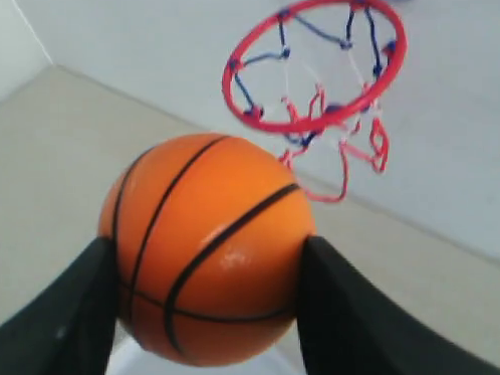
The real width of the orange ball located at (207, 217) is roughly 4.7cm.
